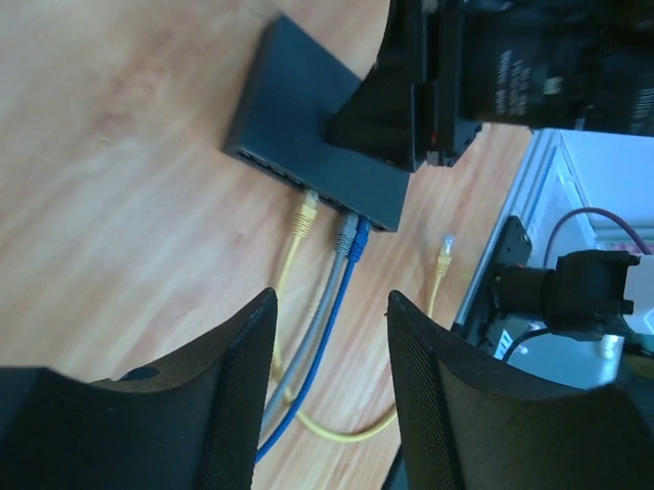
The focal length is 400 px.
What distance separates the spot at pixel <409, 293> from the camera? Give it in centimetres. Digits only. 39.4
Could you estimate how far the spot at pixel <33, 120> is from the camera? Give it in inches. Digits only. 7.7
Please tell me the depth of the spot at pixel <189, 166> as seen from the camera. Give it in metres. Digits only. 0.249
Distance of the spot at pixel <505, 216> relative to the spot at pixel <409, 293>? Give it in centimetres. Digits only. 21.4
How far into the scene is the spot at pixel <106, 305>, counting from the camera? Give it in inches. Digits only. 8.6
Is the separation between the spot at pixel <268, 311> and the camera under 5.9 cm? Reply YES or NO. NO
